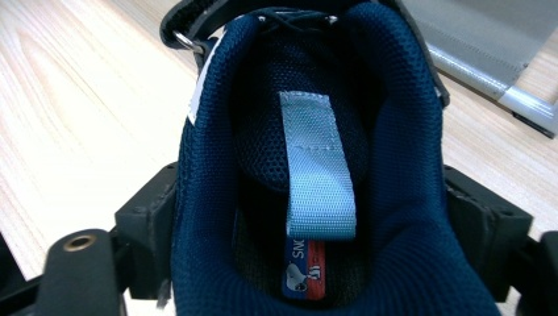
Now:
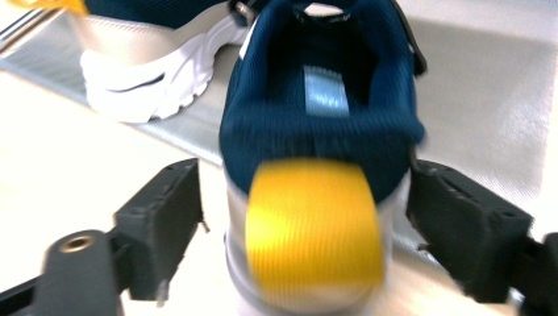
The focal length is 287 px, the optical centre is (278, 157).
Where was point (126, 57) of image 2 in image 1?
out of view
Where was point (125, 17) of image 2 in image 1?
out of view
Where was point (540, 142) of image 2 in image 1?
out of view
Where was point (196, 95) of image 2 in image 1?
out of view
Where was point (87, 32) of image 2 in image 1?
out of view
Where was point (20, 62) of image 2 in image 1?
out of view
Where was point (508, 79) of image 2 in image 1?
out of view
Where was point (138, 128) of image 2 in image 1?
out of view
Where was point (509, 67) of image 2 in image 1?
out of view
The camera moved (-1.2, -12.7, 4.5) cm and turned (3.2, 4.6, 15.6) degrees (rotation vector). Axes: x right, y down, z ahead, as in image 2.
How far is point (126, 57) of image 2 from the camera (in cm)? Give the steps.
Match in image 1: out of view, so can't triangulate
Depth ≈ 17.6 cm
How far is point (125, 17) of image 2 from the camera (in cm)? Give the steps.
Match in image 1: out of view, so can't triangulate
Depth ≈ 16.1 cm
